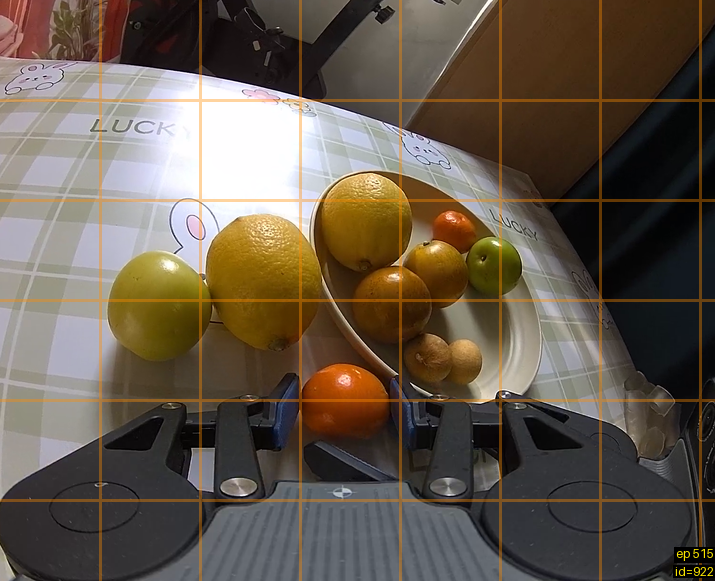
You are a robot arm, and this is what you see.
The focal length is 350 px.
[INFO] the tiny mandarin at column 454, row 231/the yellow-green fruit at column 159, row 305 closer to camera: the yellow-green fruit
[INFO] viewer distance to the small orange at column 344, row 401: 13.5 centimeters
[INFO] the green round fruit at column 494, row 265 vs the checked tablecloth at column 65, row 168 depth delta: 8.5 centimeters
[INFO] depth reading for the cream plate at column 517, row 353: 24.7 centimeters
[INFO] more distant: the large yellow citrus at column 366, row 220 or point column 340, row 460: the large yellow citrus at column 366, row 220
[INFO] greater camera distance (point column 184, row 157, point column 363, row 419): point column 184, row 157
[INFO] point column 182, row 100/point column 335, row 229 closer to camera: point column 335, row 229
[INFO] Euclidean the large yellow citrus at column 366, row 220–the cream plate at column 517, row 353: 15.4 centimeters
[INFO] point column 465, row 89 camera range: 51.0 centimeters
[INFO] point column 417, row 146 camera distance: 40.7 centimeters
